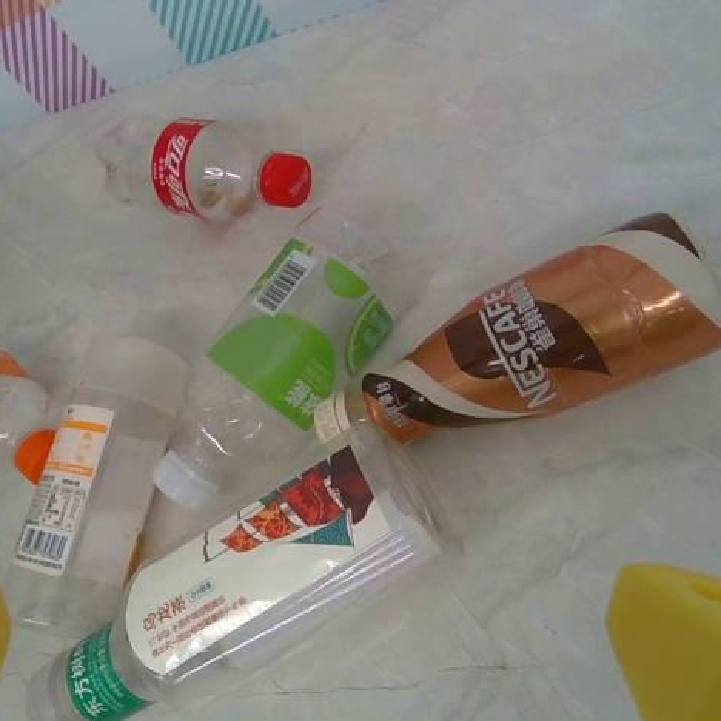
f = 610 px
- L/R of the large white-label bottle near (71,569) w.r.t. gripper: Left
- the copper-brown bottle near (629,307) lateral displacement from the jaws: Right: 12 centimeters
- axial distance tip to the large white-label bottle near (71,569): 15 centimeters
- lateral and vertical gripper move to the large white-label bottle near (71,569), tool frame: Left: 11 centimeters and down: 14 centimeters
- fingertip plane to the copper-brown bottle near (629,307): 13 centimeters
